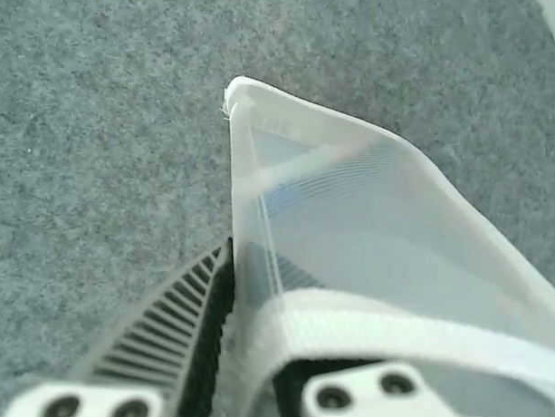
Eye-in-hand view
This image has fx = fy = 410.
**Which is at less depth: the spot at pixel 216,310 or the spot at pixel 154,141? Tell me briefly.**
the spot at pixel 216,310

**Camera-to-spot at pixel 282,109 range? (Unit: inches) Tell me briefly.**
Around 10.3 inches.

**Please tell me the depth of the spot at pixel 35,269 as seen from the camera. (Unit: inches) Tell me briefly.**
Approximately 9.4 inches.

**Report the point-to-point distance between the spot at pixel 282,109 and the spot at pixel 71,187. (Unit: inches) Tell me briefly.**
Just about 5.3 inches.

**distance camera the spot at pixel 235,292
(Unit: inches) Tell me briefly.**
The camera is 4.9 inches from the spot at pixel 235,292.

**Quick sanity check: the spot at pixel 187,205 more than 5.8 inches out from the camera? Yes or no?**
Yes

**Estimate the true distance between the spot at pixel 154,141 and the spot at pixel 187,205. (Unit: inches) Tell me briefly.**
1.7 inches or so.

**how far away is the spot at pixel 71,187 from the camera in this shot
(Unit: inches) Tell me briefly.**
Close to 9.4 inches.

